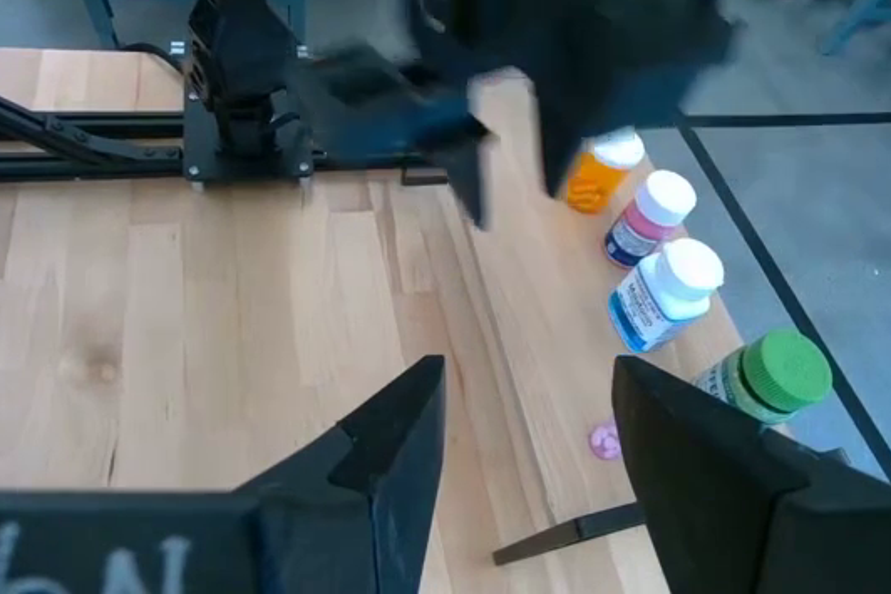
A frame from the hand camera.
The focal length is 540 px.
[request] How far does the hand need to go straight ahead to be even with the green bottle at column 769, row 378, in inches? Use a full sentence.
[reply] Looking down the gripper's axis, the fingertips are behind the green bottle at column 769, row 378 by 6.4 inches.
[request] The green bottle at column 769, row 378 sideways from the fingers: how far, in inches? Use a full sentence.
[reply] Measured left/right from the fingertips, the green bottle at column 769, row 378 sits 6.0 inches to the right.
